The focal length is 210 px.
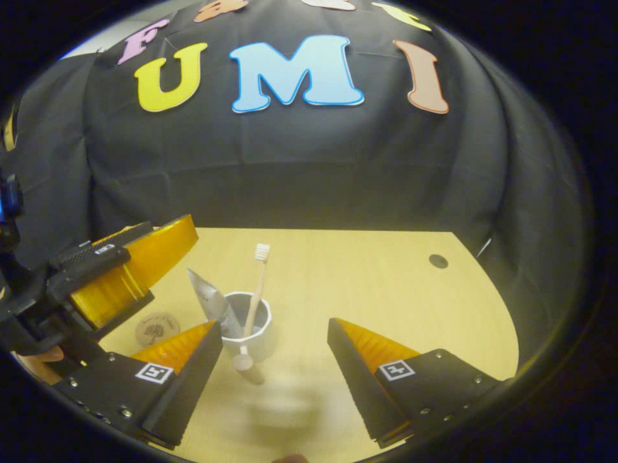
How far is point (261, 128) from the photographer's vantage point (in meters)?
0.50

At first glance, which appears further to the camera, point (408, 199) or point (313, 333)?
point (408, 199)

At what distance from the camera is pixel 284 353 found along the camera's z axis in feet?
0.81

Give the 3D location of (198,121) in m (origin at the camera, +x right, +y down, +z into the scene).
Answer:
(-0.324, -0.399, 0.488)

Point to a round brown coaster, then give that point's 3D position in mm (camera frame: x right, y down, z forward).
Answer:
[156,328], at (-248, 188, 239)

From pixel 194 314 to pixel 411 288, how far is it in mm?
410

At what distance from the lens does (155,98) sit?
1.401 feet

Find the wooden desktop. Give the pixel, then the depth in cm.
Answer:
(378, 290), 36.6 cm

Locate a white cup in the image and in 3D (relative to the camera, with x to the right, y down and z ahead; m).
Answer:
(261, 342), at (-0.048, 0.141, 0.196)

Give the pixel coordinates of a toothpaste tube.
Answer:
[208,294]

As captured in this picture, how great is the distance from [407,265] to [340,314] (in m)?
0.21

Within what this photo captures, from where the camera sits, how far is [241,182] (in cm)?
57.8

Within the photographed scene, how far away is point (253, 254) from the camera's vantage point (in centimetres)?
45.0

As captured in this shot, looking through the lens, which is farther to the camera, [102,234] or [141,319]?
[102,234]

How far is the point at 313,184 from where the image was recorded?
1.862ft

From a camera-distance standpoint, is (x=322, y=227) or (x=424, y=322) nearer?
(x=424, y=322)

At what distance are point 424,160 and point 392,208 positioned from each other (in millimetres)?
199

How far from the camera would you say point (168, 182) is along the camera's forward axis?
22.84 inches

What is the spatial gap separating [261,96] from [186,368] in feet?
2.12

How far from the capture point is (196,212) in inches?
24.84

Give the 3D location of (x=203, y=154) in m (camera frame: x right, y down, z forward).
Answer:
(-0.316, -0.277, 0.540)

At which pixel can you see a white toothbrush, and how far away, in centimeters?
(255, 303), 22.4 centimeters
